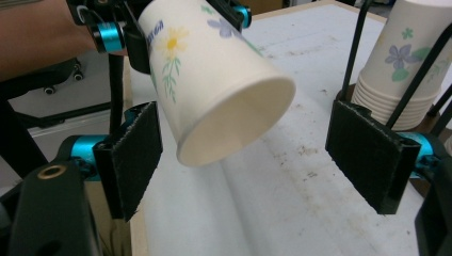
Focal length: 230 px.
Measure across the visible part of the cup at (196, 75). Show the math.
Actual size ≈ 5.1 cm
Endpoints: (156, 90), (260, 54)
Size in the image = √((260 - 156)² + (90 - 54)²) = 110 px
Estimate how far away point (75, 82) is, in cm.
170.3
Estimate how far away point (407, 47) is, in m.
0.194
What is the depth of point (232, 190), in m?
0.222
